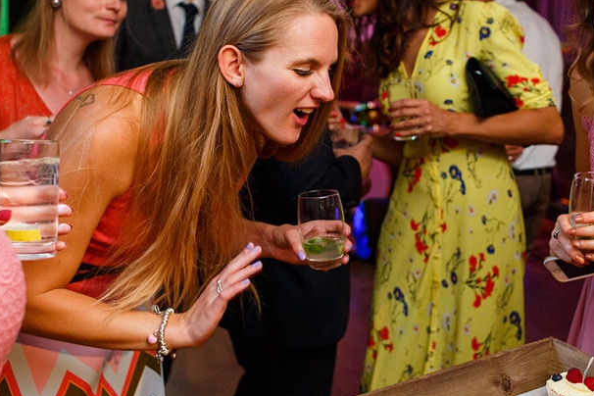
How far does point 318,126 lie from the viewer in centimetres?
203

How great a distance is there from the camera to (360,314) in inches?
201

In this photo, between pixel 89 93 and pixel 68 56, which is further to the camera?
pixel 68 56

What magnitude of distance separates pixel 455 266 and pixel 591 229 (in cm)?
118

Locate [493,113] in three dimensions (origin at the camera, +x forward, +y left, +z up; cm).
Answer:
(262, -64, 28)

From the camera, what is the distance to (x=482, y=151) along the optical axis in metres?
2.73

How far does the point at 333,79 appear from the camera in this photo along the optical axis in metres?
2.06

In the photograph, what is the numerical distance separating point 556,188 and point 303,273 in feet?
19.2

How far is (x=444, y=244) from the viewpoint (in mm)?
2701

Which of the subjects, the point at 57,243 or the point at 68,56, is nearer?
the point at 57,243

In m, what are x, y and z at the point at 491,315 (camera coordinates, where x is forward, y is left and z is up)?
(2.75, -0.66, -0.40)

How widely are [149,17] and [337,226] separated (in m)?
2.42

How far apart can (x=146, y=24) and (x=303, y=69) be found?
2.29m

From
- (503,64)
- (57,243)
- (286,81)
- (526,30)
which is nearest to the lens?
(57,243)

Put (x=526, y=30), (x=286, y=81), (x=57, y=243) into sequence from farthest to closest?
1. (x=526, y=30)
2. (x=286, y=81)
3. (x=57, y=243)

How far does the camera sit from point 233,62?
69.7 inches

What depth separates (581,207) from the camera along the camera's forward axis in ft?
5.15

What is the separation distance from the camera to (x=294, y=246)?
1941 mm

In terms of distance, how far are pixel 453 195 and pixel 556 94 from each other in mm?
2769

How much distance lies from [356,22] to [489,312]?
1147 millimetres

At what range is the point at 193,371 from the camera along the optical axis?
429 cm

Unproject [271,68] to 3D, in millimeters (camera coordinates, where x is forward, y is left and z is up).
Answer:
(1768, 54, 279)

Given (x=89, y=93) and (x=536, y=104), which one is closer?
(x=89, y=93)
